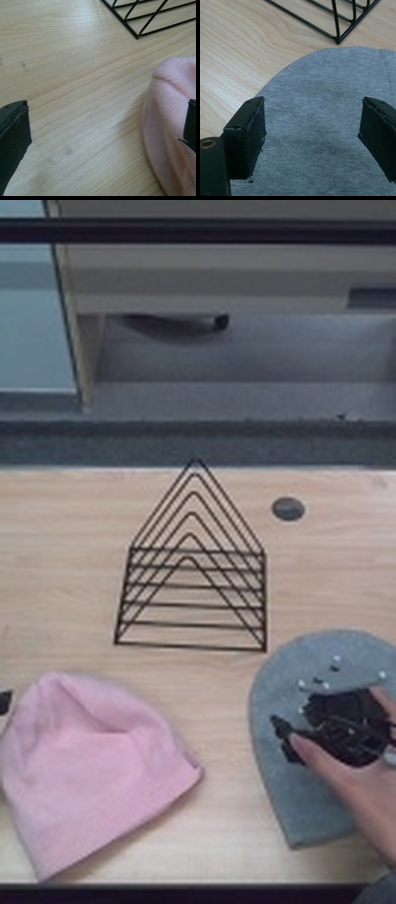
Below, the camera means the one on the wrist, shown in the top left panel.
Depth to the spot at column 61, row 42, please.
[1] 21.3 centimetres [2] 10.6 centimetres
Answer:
1
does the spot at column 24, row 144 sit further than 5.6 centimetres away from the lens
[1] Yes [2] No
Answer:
1
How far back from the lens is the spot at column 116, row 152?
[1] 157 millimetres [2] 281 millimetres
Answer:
1
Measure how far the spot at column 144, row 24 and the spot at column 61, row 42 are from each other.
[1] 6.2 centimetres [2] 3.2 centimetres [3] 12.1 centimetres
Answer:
3
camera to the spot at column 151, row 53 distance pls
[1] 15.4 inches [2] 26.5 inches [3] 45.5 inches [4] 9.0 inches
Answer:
4
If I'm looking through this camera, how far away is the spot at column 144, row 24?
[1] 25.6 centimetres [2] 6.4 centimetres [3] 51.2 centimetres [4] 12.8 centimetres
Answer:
1
